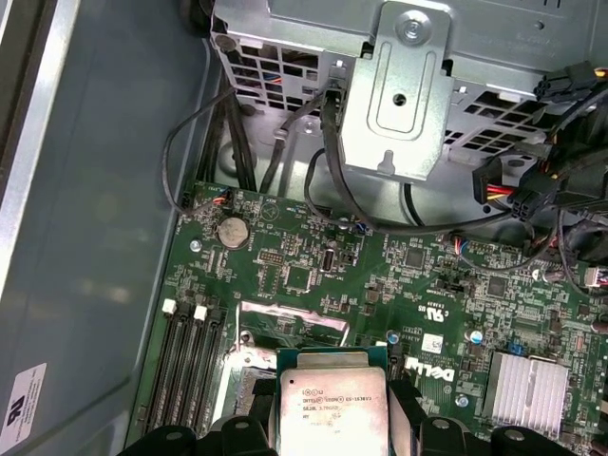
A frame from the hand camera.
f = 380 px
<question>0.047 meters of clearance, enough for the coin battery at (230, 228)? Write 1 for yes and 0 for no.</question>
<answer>1</answer>
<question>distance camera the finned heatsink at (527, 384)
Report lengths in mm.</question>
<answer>around 238 millimeters</answer>
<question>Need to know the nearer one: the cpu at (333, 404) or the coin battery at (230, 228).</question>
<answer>the cpu</answer>
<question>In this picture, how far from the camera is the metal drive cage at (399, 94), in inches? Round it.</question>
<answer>around 7 inches</answer>
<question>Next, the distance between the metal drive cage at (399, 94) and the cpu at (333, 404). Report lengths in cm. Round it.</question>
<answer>around 14 centimeters</answer>
